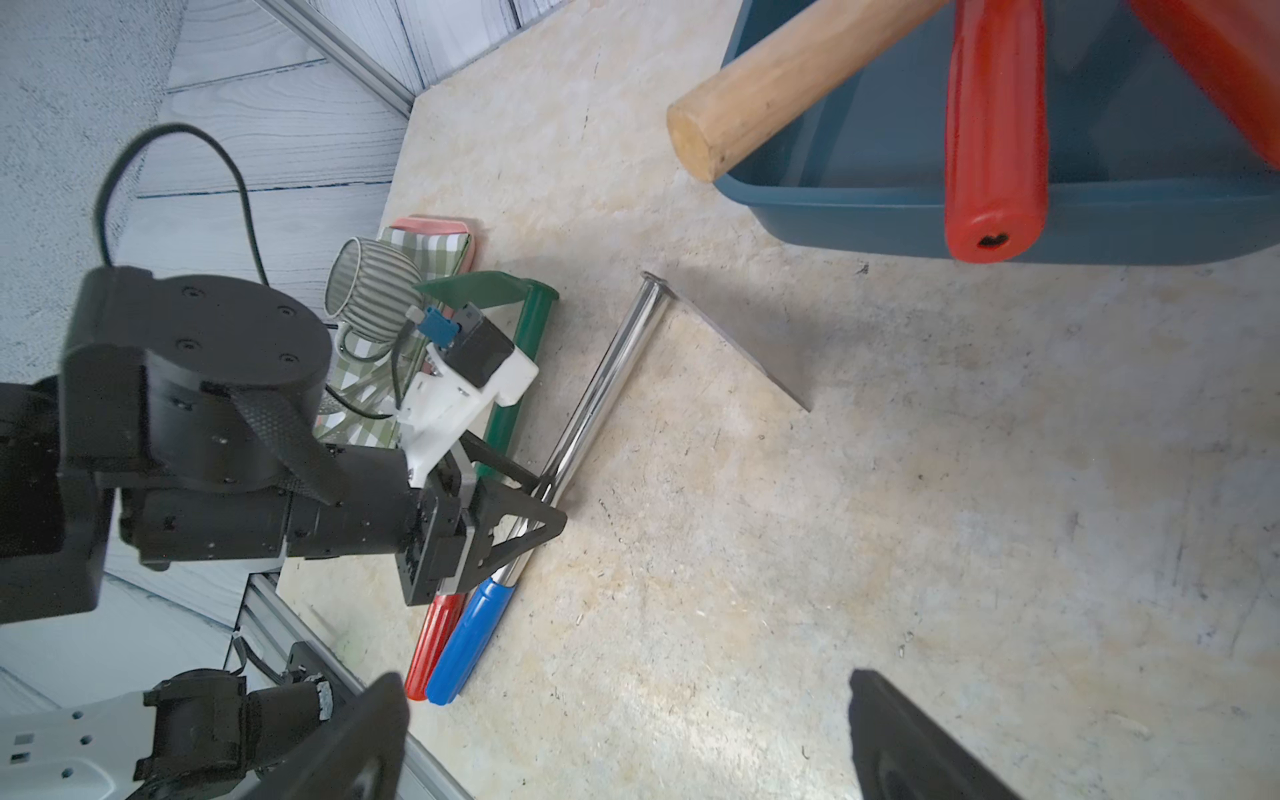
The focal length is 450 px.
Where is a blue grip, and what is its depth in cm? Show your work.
Pixel: (491, 598)
Edge pixels: (435, 703), (498, 584)
Apparent size = √((498 − 435)² + (703 − 584)²) = 135 px
True size ≈ 10.6 cm
Depth = focal length × true size / apparent size = 450 × 10.6 / 135 = 35.3 cm
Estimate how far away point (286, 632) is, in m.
0.547
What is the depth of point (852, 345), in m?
0.245
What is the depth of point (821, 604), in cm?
22.8
